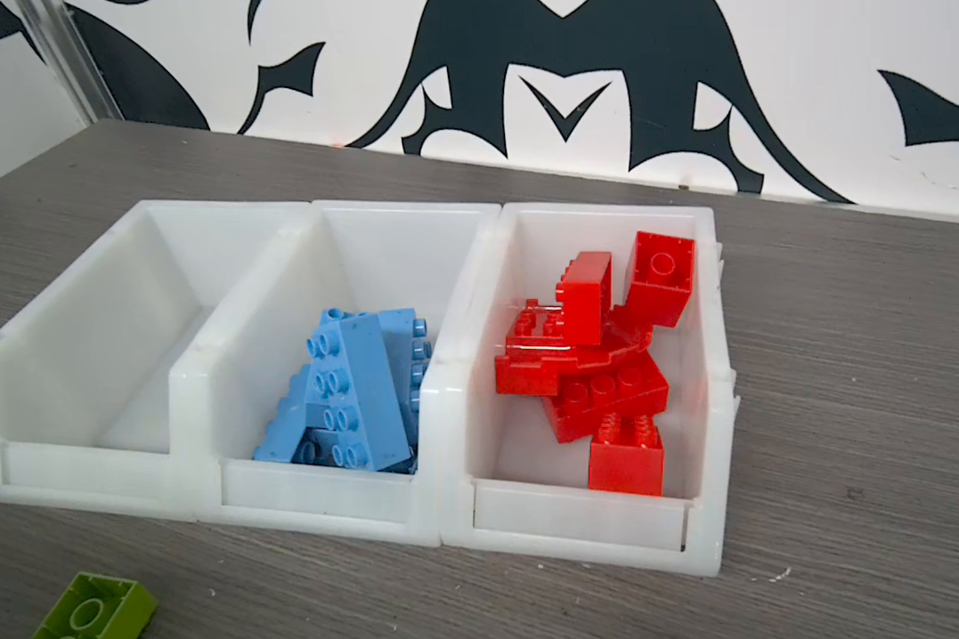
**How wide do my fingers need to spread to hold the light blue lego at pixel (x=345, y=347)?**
3.7 centimeters

